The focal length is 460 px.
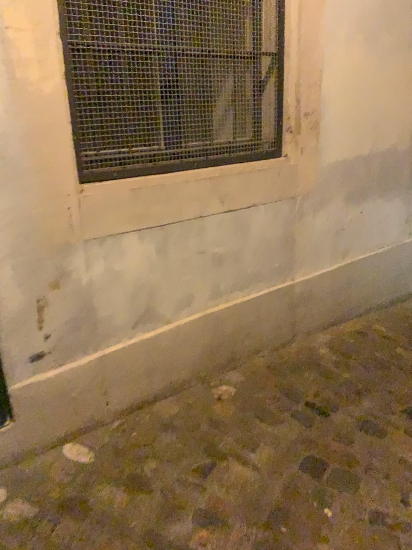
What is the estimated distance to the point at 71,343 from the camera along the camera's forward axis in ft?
5.37

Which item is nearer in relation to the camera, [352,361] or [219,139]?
[219,139]

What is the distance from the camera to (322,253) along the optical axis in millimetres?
2471

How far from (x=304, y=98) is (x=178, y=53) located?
68cm

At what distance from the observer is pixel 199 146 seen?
1.93 meters

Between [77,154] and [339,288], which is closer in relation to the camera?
[77,154]

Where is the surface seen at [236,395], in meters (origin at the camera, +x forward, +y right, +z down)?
(2.02, 0.14, 0.56)

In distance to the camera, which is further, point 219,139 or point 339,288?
point 339,288

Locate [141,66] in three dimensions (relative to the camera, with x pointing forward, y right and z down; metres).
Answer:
(1.65, -0.23, -0.73)

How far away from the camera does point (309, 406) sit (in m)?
1.97

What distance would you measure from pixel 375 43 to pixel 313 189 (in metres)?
0.82

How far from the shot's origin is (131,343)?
180cm

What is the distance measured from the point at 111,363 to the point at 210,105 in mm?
1119

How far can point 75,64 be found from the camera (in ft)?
4.93

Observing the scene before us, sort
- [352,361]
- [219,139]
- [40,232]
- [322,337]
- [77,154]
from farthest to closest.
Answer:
[322,337] > [352,361] > [219,139] > [77,154] > [40,232]

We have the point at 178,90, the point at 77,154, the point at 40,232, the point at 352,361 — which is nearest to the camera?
the point at 40,232

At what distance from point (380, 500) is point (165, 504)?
0.69 meters

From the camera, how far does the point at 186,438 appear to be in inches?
69.4

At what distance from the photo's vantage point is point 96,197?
1.57 meters

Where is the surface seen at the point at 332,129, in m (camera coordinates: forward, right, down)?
(2.29, 0.64, -0.70)

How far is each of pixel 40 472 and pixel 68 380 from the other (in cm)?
32

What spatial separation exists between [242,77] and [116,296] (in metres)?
1.12

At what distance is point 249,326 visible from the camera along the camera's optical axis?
7.24 feet
